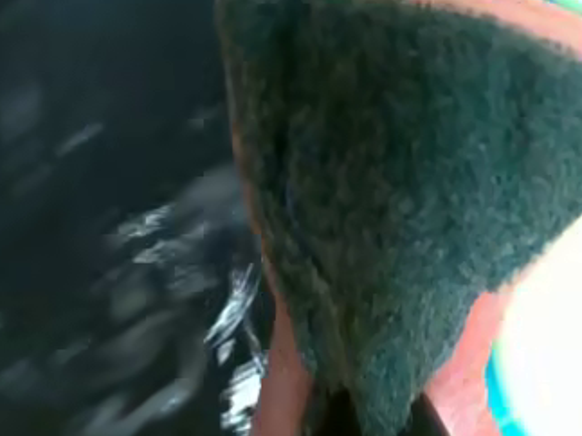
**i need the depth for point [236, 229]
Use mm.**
213 mm, roughly.

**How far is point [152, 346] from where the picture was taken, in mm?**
224 mm, roughly.

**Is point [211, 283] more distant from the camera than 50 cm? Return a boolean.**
False

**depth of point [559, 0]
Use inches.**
The camera is 7.7 in from point [559, 0].

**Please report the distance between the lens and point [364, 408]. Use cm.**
Estimated at 8.1 cm.

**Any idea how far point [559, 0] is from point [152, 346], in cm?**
~19.3 cm

